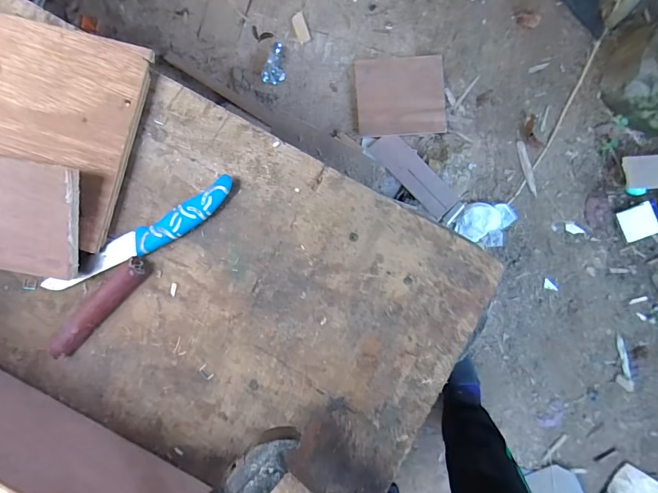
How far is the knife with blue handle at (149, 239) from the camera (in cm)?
32.9
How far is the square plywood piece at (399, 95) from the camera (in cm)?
112.1
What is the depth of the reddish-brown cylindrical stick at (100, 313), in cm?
32.4
